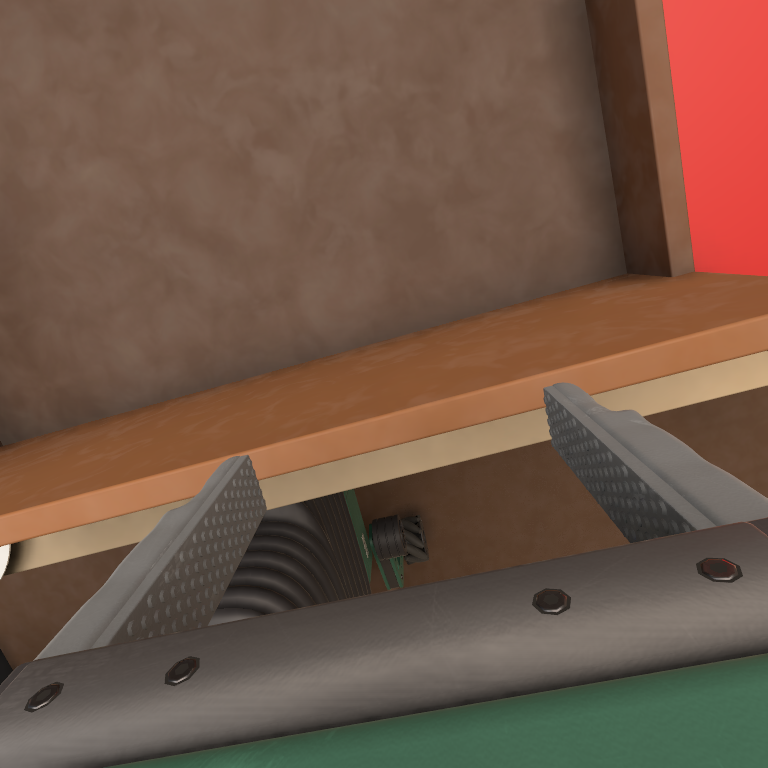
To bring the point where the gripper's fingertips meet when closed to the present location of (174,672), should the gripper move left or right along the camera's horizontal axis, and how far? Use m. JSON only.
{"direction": "left", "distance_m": 0.034}

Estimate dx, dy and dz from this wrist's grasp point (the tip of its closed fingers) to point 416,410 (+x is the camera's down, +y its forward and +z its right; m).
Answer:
(-0.012, 0.062, 0.011)

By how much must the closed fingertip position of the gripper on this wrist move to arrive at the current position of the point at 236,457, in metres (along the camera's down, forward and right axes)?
(0.002, -0.001, -0.061)

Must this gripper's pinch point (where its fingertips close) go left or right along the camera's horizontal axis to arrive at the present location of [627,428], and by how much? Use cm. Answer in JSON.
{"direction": "right", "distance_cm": 5.7}

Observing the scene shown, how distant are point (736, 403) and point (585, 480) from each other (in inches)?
54.50

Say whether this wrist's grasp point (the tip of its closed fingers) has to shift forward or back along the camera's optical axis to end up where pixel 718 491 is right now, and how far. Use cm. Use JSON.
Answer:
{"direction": "back", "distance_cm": 9.1}

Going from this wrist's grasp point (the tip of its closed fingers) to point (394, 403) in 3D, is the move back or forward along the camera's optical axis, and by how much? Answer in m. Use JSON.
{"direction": "forward", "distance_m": 0.078}

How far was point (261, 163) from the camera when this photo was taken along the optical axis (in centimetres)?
42.7

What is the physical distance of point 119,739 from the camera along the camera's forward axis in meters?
0.06

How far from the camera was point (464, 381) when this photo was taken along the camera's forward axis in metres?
0.26

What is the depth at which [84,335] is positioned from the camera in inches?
18.52

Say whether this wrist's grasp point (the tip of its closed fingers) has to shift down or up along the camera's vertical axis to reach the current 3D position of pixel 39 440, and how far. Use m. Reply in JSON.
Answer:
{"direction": "down", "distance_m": 0.029}

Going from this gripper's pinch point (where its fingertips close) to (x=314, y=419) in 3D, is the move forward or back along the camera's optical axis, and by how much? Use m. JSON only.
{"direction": "forward", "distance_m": 0.091}

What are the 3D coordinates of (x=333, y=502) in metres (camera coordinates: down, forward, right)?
(0.210, 0.870, -0.090)

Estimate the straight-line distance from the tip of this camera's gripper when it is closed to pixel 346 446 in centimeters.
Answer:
7.3

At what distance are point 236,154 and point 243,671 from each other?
1.463 ft

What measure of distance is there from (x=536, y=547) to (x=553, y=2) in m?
1.27

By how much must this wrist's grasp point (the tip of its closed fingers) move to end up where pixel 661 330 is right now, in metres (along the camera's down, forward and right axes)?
(-0.053, 0.069, 0.137)

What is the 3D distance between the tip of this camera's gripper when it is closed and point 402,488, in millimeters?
1179

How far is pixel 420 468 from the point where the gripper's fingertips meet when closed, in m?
0.34
